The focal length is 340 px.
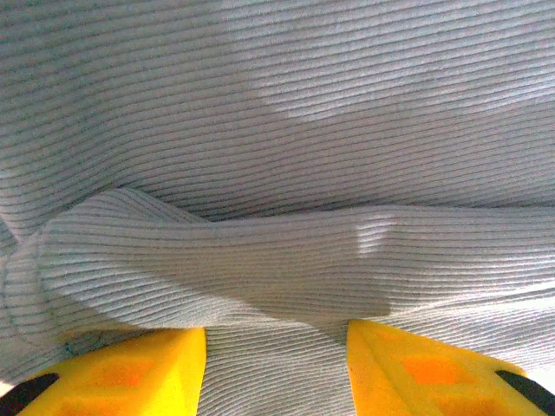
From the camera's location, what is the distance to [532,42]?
0.07m

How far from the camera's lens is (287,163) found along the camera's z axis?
0.07 meters

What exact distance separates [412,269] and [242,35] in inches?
2.35

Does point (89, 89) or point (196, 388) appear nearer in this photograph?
point (89, 89)

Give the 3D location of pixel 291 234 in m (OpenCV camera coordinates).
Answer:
(0.004, 0.005, 0.071)

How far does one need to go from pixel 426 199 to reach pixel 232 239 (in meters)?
0.05

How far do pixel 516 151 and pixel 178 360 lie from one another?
3.48 inches

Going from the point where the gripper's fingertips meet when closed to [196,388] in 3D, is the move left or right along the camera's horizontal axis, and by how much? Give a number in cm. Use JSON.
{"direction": "left", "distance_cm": 2.0}

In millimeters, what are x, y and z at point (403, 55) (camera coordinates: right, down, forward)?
(25, -30, 65)

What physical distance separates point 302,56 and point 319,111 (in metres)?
0.01

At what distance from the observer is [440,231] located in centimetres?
7.6

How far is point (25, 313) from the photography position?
0.205ft

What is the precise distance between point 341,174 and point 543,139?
0.05 metres

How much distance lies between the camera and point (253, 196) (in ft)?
0.25

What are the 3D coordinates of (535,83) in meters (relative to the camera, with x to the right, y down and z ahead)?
(0.055, -0.026, 0.071)

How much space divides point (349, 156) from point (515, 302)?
61mm

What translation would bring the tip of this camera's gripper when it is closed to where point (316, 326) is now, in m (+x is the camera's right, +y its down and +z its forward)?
(0.011, -0.005, -0.004)

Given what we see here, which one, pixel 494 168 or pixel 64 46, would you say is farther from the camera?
pixel 494 168

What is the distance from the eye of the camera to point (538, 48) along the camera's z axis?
68 millimetres

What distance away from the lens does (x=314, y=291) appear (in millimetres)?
77

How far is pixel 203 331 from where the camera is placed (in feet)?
0.30

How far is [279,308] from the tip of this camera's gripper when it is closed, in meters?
0.02

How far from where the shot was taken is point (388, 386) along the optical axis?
63 mm
